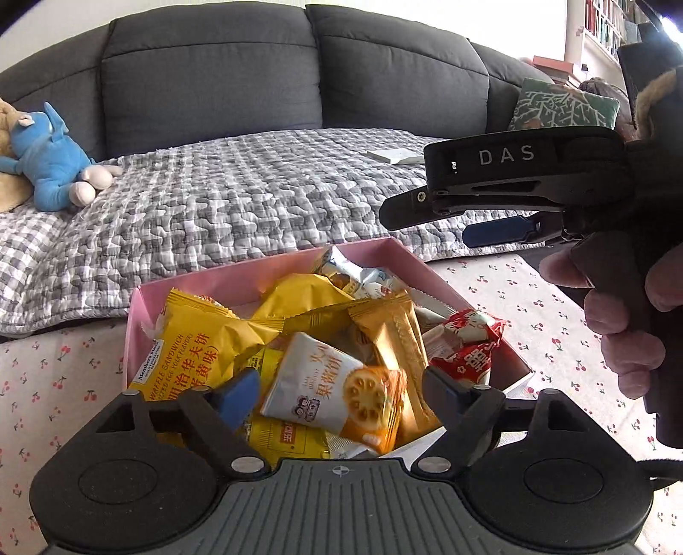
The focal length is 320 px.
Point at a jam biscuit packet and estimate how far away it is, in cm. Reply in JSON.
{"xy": [323, 388], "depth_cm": 15.1}
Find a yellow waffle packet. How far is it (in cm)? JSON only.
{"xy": [205, 342], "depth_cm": 13.8}
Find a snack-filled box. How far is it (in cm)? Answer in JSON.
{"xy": [238, 286], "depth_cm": 27.6}
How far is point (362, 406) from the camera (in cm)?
14.8
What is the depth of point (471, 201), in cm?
12.1
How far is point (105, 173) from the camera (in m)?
0.403
